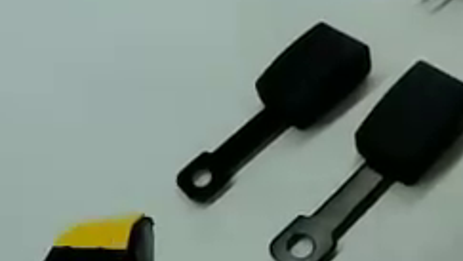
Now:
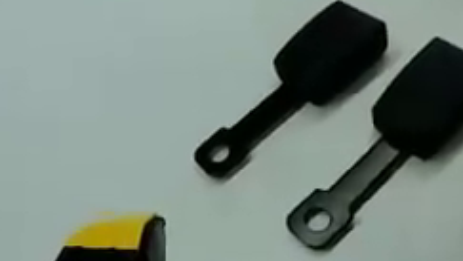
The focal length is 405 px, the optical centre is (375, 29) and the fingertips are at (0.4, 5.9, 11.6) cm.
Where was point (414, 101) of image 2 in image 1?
[398, 126]
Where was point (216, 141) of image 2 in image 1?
[198, 165]
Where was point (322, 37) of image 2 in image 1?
[305, 60]
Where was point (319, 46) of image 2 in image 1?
[301, 69]
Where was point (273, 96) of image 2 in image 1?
[255, 119]
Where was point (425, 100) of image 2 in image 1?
[409, 124]
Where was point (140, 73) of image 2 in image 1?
[122, 92]
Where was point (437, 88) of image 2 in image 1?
[421, 113]
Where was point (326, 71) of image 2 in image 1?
[309, 95]
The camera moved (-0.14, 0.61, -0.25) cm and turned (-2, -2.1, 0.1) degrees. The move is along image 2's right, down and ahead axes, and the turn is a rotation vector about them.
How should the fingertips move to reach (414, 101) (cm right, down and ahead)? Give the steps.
Same point in image 1: (398, 126)
Lens distortion: too large to triangulate
Estimated depth: about 23.4 cm
Right of the camera = (x - centre x) * depth / focal length = (414 - 375) * 23.4 / 405 = 2.3 cm
Down from the camera = (y - centre y) * depth / focal length = (101 - 29) * 23.4 / 405 = 4.2 cm
From the fingertips = (right, down, depth) - fingertips = (2.3, 4.2, 23.4) - (0.4, 5.9, 11.6) = (1.9, -1.7, 11.8) cm
Between the fingers? no
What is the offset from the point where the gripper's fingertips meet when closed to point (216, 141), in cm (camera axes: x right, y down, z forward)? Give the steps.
Same point in image 1: (198, 165)
Lens distortion: too large to triangulate
Estimated depth: about 23.3 cm
Right of the camera: about -10.0 cm
Down from the camera: about 7.0 cm
From the fingertips = (right, down, depth) - fingertips = (-10.0, 7.0, 23.3) - (0.4, 5.9, 11.6) = (-10.4, 1.1, 11.7) cm
Between the fingers? no
